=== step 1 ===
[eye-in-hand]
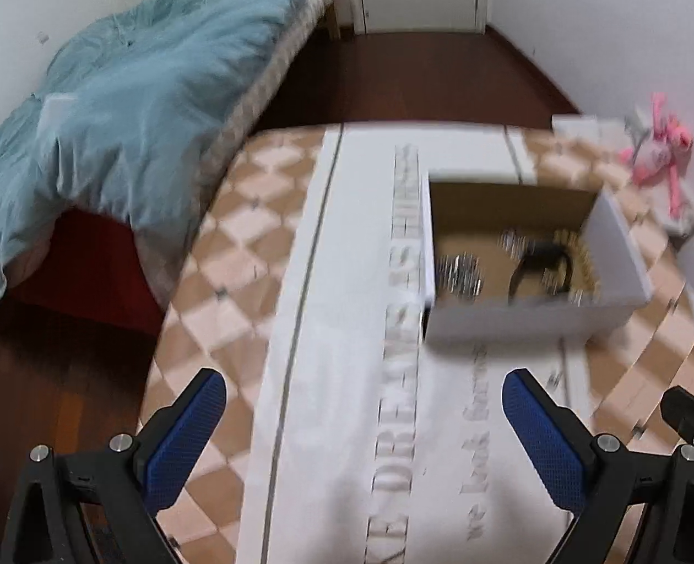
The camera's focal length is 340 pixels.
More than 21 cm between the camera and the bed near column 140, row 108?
yes
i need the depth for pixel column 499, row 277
28.3 cm
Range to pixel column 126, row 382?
75.8 cm
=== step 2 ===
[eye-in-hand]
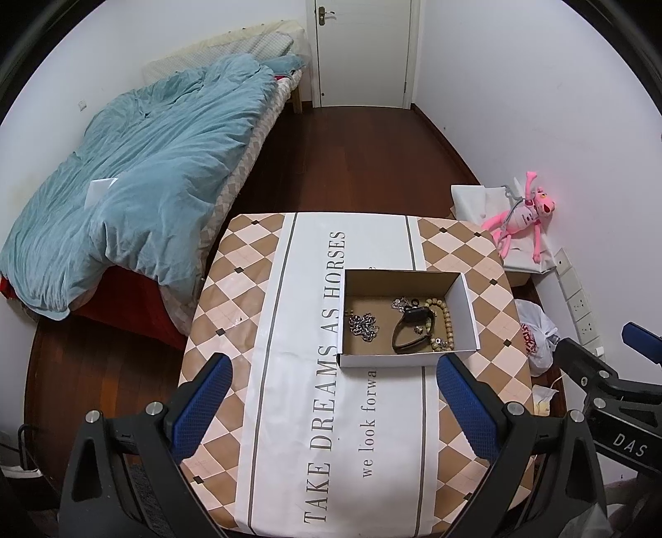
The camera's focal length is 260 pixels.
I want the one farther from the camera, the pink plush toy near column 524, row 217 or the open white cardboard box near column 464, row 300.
the pink plush toy
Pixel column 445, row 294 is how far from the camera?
38.4 cm
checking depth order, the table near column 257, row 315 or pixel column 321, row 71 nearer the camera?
the table near column 257, row 315
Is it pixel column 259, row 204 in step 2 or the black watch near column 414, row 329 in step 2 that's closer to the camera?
the black watch near column 414, row 329 in step 2
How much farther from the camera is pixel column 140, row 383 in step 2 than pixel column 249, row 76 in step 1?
18.2 cm
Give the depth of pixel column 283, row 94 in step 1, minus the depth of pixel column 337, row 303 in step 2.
104.3 cm
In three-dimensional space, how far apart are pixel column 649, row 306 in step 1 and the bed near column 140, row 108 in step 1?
62.1 cm
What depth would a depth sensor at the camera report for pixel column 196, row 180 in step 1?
43.5 cm
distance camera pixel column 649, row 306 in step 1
23.9 cm
